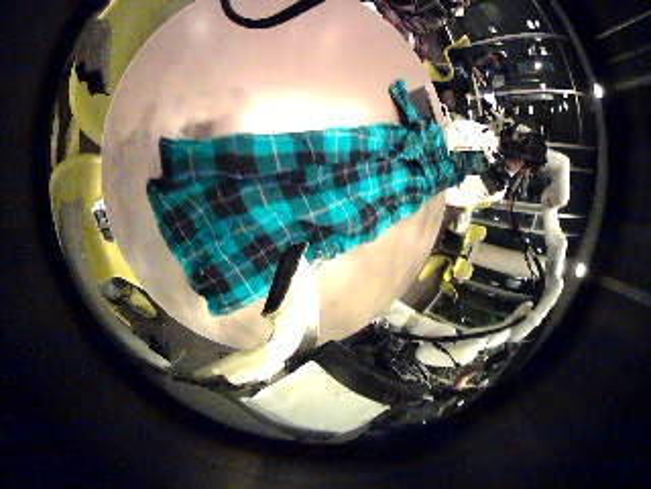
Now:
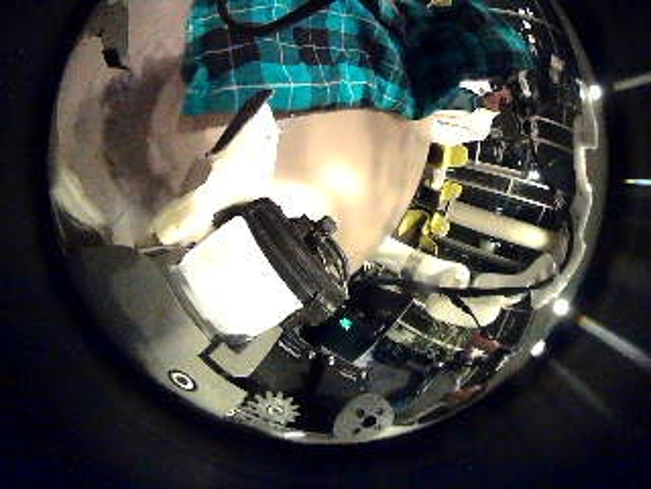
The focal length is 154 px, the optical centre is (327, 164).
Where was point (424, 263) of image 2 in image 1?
[420, 322]
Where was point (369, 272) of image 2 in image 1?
[378, 325]
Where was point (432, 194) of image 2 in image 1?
[456, 238]
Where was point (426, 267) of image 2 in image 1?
[420, 327]
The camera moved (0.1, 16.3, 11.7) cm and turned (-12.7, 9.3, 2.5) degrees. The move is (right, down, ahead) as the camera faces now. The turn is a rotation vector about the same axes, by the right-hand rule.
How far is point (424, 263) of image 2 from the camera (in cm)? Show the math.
Same point in image 1: (420, 322)
Lens distortion: too large to triangulate
Depth: about 33.4 cm
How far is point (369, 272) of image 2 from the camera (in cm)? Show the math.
Same point in image 1: (378, 325)
Lens distortion: too large to triangulate
Depth: about 46.6 cm
